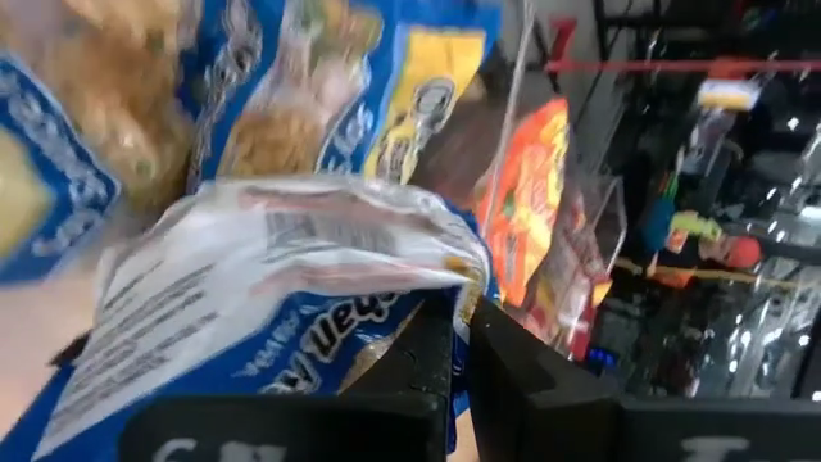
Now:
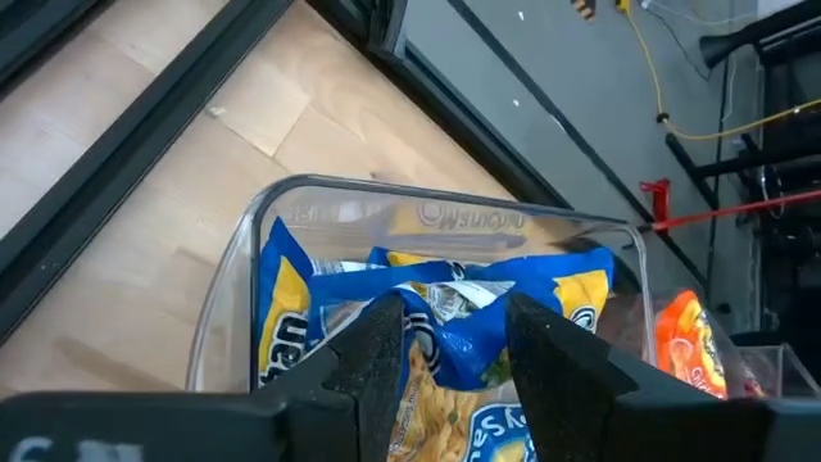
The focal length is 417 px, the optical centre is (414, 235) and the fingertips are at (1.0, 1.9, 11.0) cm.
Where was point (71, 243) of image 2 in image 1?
out of view
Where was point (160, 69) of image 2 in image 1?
out of view
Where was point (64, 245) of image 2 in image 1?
out of view
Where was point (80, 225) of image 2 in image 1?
out of view
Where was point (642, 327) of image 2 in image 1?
[499, 130]
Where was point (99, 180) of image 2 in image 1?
out of view
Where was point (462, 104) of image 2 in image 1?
out of view
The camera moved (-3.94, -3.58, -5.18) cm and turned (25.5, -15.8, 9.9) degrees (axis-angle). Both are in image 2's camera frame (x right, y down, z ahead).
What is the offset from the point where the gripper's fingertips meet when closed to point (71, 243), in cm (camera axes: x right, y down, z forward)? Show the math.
In image 1: out of view, so can't triangulate
Estimated depth ≈ 16.9 cm
Right of the camera ≈ -14.1 cm
Down from the camera ≈ 0.3 cm
Offset = (right, down, depth) − fingertips = (-14.1, 0.3, 16.9) − (1.0, 1.9, 11.0) = (-15.1, -1.6, 5.9) cm
Between the fingers? no
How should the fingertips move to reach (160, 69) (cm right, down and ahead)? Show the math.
In image 1: out of view, so can't triangulate
Estimated depth ≈ 20.0 cm
Right of the camera = (x − centre x) × depth ÷ focal length = (160 − 414) × 20.0 ÷ 417 = -12.2 cm
Down from the camera = (y − centre y) × depth ÷ focal length = (69 − 235) × 20.0 ÷ 417 = -8.0 cm
Offset = (right, down, depth) − fingertips = (-12.2, -8.0, 20.0) − (1.0, 1.9, 11.0) = (-13.2, -9.9, 9.0) cm
Between the fingers? no
